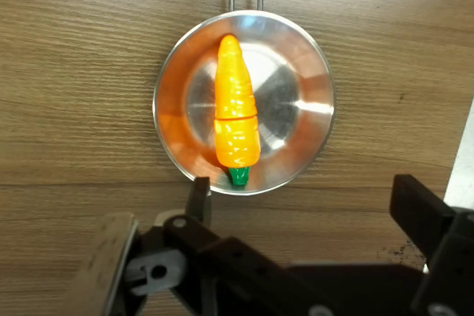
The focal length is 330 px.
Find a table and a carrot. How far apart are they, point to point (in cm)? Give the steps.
Table: at (51, 125), depth ≈ 26.1 cm
Carrot: at (237, 102), depth ≈ 24.2 cm
Offset across the image ≈ 14.6 cm
Depth offset = 26.1 - 24.2 = 1.9 cm
Straight-line distance = √(offset across the image² + depth offset²) = √(14.6² + 1.9²) = 14.7 cm
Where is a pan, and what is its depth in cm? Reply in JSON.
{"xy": [315, 138], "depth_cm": 27.8}
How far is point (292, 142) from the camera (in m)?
0.286
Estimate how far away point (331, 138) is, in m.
0.300
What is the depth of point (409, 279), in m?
0.090
